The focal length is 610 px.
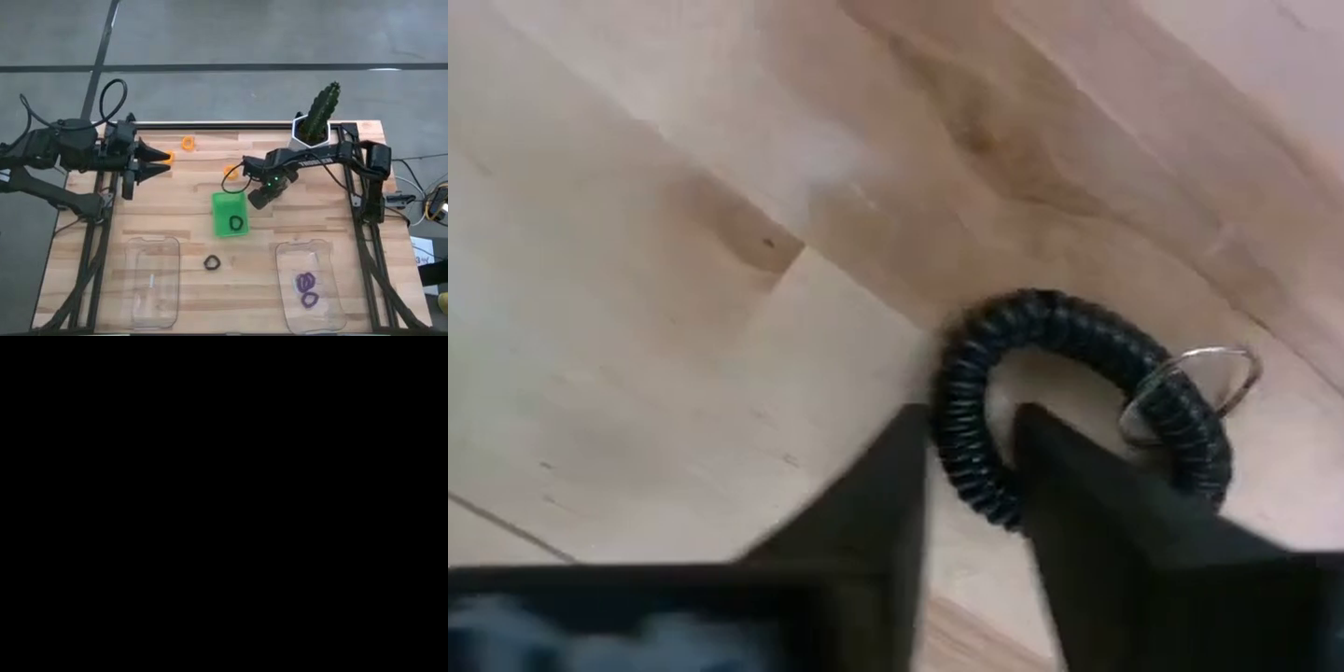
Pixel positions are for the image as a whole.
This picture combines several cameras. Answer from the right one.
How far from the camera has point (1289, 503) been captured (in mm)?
103

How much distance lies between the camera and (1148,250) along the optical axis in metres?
0.083

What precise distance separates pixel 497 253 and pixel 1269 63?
0.356ft

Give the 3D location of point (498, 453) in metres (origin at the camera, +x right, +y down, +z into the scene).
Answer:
(-0.067, 0.020, 0.106)

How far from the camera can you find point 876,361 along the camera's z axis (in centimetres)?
9.5

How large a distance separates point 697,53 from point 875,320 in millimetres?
42

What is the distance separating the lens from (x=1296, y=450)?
0.098 meters

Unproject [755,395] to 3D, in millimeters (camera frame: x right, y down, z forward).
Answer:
(-22, 9, 98)

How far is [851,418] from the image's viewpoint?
3.91 inches

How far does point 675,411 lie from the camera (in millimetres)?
101

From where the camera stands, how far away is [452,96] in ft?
0.267

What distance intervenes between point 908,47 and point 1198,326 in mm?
56

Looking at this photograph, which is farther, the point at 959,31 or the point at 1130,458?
the point at 1130,458

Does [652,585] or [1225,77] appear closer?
[652,585]

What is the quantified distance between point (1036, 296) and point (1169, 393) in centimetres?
2.5

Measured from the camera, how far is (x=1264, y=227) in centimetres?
8.2

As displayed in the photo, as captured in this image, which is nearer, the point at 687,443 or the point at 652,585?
the point at 652,585
